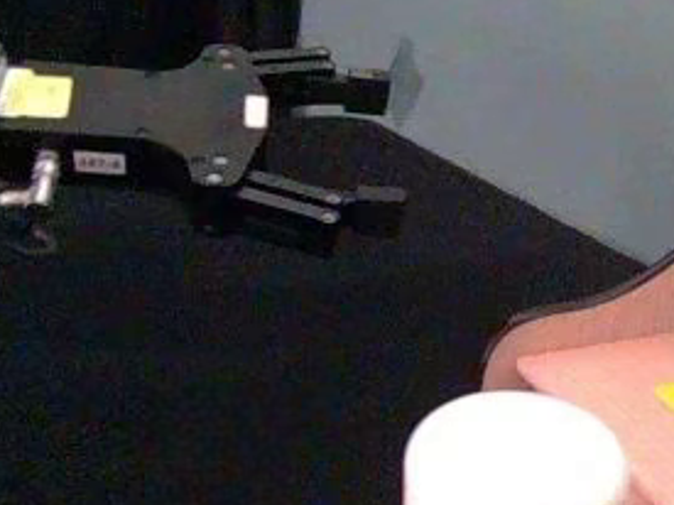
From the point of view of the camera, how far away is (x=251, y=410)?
1.425 ft

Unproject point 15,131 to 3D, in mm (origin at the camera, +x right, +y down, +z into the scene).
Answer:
(-112, -42, 361)

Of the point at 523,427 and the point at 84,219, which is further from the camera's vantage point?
the point at 84,219

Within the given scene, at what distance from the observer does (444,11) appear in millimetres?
774

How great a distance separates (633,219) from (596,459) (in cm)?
48.5

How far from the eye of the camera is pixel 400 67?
0.854m

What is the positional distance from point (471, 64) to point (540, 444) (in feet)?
2.069

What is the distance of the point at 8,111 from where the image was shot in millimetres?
367

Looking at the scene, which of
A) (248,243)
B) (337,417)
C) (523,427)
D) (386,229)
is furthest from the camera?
(248,243)

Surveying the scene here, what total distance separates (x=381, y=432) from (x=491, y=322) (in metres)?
0.128

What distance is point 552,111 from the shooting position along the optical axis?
66.6 cm

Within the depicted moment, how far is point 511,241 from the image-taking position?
63.0 centimetres

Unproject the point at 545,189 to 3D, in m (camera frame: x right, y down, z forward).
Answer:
(0.151, -0.045, 0.689)

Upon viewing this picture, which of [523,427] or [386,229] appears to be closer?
[523,427]

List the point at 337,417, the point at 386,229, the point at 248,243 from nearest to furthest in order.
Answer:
the point at 386,229 → the point at 337,417 → the point at 248,243

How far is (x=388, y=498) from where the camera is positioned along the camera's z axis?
0.373 meters

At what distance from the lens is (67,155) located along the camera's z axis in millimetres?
368

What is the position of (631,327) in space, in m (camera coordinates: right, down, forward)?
(0.098, 0.025, 0.313)

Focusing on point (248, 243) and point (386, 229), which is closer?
point (386, 229)

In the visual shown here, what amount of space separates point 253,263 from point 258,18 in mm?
475

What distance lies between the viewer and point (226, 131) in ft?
1.215

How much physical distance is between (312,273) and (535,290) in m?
0.132

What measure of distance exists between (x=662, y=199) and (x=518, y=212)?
0.130m
